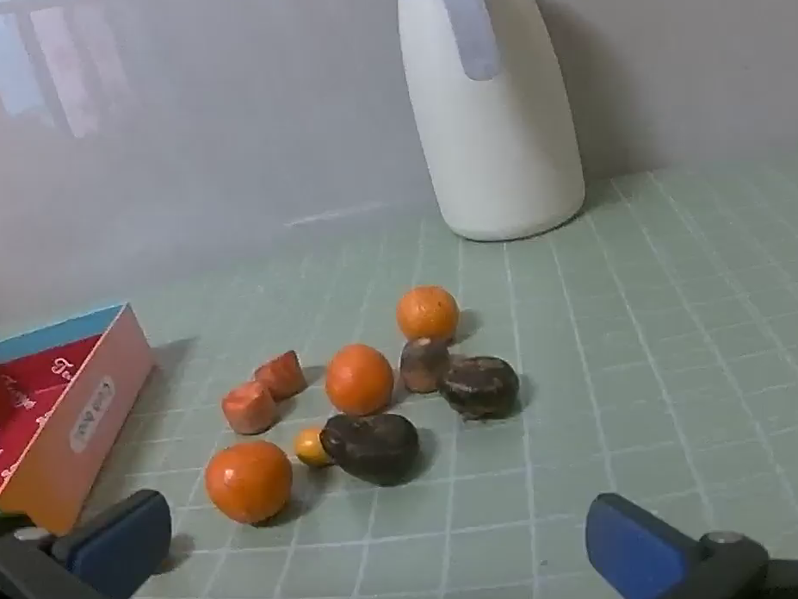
Rebuilding this photo as paper cutout layers, should the dark fruit at (379, 446) be placed in front of the white bottle at (489, 100)?
yes
Shove the white bottle at (489, 100) toward the round orange at (250, 474): does it go right or left in this picture?
left
If an opening were sized for the round orange at (250, 474) but the white bottle at (489, 100) needed to pass through, would it be too wide or too narrow?
too narrow
Mirror the photo across its vertical centre line. From the white bottle at (489, 100), which way is the round orange at (250, 474) now, right or left?
right
Which would need a smaller patch of clear table to be put down, the white bottle at (489, 100) or the round orange at (250, 474)?
the round orange
If I tell someone to run a cable straight from the camera to one object, which needs less cable, the white bottle at (489, 100) or the dark fruit at (379, 446)?
the dark fruit
